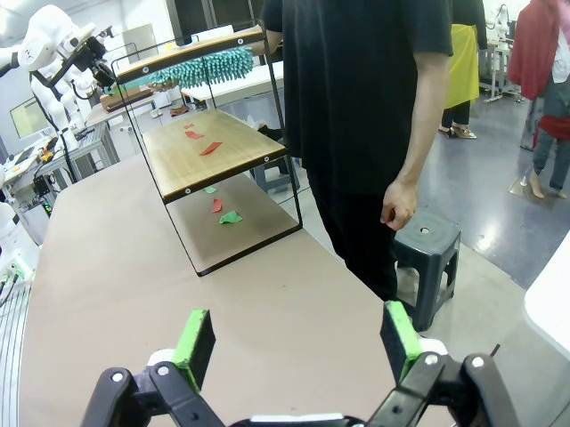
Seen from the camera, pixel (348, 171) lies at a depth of 0.696 metres.
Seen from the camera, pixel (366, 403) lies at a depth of 0.311 metres.
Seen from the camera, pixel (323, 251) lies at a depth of 0.525 metres.
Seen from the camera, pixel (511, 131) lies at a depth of 2.536 metres.
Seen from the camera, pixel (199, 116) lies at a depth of 0.742 metres.
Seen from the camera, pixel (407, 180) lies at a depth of 0.626 metres.
